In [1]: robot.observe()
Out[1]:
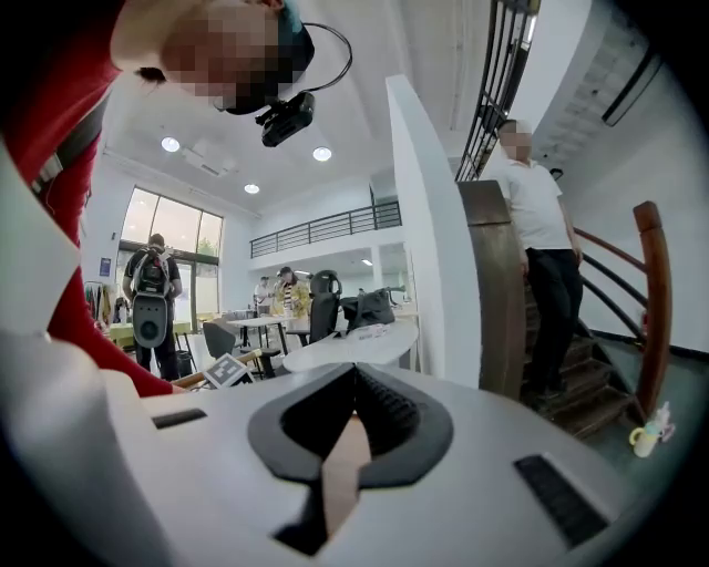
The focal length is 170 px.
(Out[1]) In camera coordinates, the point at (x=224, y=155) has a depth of 11.0 ft.
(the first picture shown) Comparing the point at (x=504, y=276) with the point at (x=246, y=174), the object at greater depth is the point at (x=246, y=174).
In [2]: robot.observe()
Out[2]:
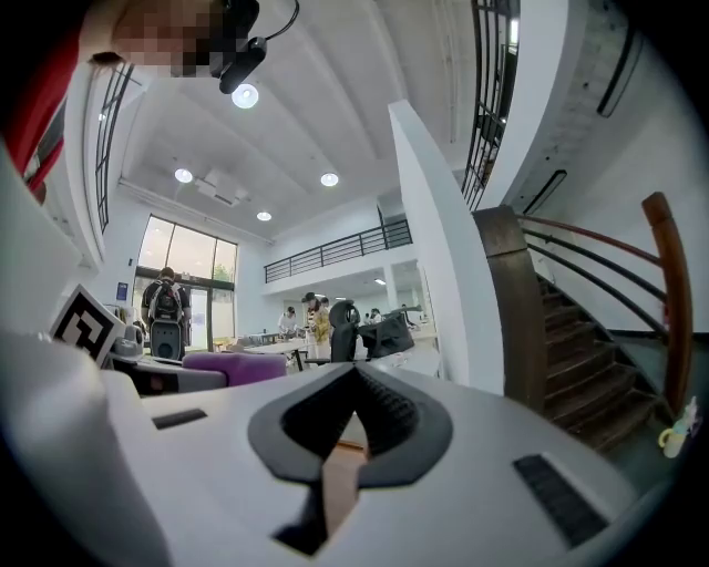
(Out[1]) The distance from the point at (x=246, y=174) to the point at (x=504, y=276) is 20.7 ft.
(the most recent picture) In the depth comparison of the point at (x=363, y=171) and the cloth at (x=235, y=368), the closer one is the cloth at (x=235, y=368).
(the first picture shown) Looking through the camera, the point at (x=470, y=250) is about 1.3 ft away.
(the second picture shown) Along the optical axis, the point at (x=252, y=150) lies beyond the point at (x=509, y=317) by 9.9 ft.
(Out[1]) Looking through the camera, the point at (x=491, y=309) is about 1.2 ft away.
